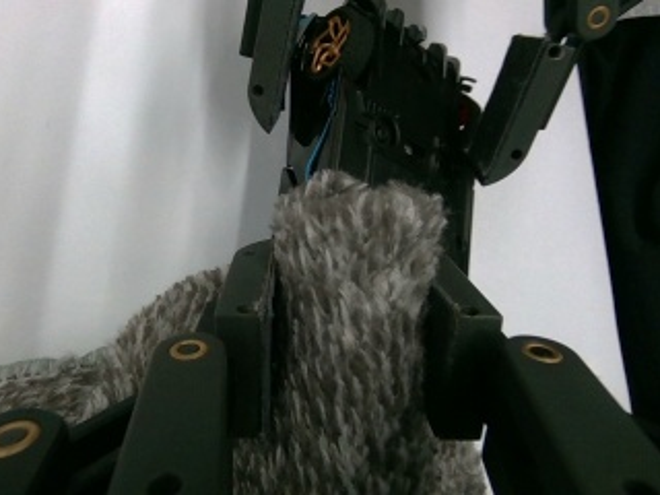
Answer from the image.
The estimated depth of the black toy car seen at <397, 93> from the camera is 129 mm.
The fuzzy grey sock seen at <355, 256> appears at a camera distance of 81 mm.
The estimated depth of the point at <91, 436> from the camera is 60 mm.
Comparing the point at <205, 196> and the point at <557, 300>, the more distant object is the point at <557, 300>.
